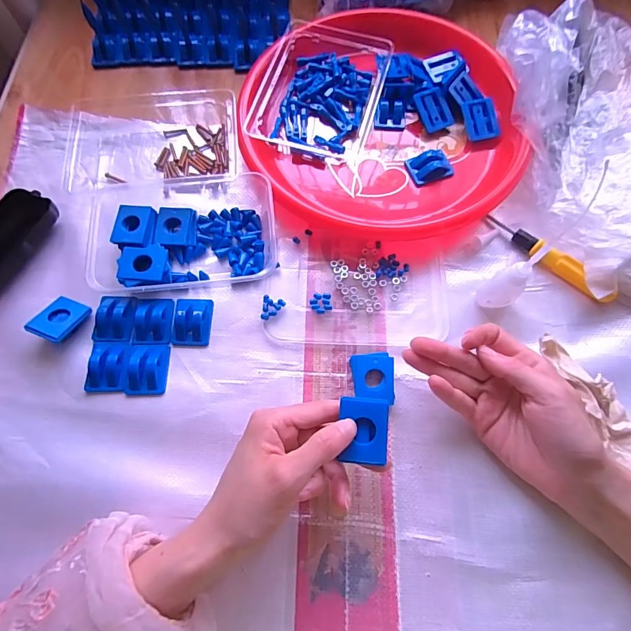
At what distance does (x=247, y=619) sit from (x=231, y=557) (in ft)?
0.26

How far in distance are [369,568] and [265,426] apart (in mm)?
137

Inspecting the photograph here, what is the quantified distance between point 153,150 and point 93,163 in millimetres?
65

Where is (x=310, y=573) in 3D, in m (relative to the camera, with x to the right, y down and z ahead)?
(-0.004, 0.191, 0.296)

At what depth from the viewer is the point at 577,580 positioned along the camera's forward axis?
11.64 inches

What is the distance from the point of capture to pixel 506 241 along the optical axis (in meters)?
0.39

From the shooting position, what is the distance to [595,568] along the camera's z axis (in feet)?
0.97

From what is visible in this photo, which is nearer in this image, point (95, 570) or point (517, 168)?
point (95, 570)

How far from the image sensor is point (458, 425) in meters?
0.33

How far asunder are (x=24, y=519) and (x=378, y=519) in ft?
0.90

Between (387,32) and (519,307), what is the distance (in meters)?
0.36

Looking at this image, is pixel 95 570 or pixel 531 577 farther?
pixel 531 577

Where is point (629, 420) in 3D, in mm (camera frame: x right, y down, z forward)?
(260, 87, 328)

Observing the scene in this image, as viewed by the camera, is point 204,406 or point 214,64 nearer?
point 204,406

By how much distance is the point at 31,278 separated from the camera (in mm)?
382

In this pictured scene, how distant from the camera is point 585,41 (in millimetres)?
411

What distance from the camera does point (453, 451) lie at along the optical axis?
0.33m

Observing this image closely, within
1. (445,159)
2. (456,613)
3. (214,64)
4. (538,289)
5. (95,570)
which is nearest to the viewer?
(95,570)

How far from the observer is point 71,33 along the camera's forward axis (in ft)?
1.66

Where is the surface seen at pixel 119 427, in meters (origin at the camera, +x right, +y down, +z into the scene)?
(-0.163, 0.093, 0.330)

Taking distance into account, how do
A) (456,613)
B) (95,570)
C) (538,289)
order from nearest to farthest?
(95,570), (456,613), (538,289)

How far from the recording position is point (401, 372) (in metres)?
0.35

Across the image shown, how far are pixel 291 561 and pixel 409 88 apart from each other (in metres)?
0.48
